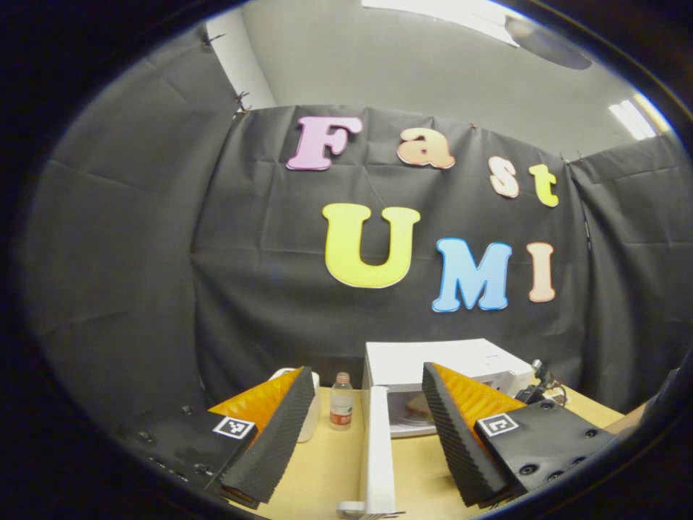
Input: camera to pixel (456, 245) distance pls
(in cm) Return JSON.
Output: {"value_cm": 82.1}
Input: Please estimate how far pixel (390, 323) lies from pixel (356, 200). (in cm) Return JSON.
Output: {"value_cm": 53.2}
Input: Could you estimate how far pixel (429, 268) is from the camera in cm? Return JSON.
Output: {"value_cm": 81.0}
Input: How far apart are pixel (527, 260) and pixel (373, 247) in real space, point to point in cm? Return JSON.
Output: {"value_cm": 70.8}
